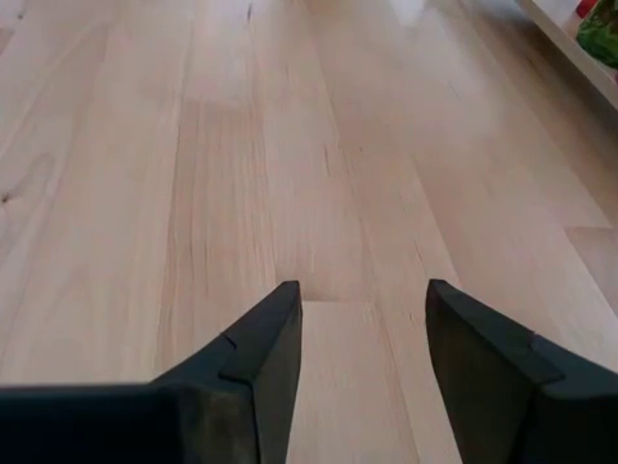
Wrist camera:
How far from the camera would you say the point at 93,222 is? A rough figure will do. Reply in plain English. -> Close to 0.18 m.
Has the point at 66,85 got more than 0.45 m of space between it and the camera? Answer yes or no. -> no
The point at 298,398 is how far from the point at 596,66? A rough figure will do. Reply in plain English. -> Around 0.36 m.
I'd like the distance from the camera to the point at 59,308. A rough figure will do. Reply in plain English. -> Looks like 0.15 m.
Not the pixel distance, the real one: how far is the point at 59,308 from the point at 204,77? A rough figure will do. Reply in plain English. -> Around 0.17 m, point to point.
